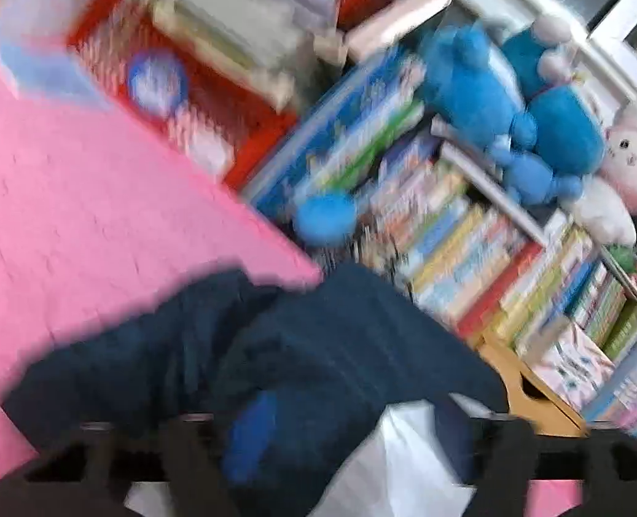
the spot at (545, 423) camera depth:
574 mm.
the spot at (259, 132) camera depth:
535 mm.
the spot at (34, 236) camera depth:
225 mm.
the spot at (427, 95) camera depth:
556 mm.
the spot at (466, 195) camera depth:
592 mm.
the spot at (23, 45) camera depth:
449 mm.
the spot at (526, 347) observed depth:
617 mm.
